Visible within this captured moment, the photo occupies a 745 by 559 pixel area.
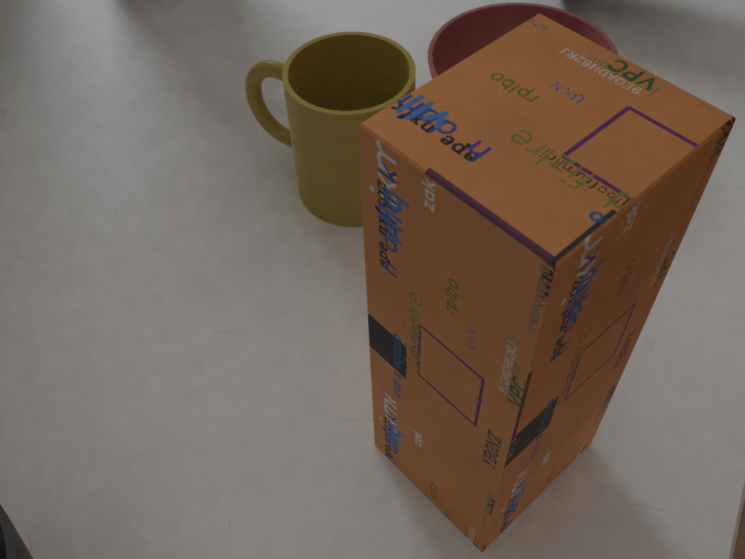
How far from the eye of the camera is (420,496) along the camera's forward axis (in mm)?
355

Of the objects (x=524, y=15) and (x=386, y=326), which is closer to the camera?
(x=386, y=326)

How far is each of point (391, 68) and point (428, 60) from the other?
0.192 feet

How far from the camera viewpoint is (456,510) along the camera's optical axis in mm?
332

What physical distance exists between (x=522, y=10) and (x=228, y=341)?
1.006 ft

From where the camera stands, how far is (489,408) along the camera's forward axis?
0.25 m

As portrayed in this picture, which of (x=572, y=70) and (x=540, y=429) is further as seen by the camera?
(x=540, y=429)

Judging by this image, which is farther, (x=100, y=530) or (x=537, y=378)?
(x=100, y=530)

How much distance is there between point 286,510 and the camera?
353mm

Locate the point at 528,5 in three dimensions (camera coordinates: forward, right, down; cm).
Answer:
(52.4, 10.7, -18.8)

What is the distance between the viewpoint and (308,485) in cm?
36.0

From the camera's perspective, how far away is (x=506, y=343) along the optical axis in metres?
0.22

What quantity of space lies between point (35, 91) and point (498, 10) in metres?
0.33

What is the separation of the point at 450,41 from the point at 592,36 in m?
0.09

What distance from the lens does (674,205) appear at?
21.9cm

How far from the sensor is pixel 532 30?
23.7 centimetres

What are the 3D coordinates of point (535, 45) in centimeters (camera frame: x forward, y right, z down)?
(23.2, 4.9, -7.1)

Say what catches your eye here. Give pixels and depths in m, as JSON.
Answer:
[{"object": "box", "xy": [519, 258], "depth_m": 0.189}]
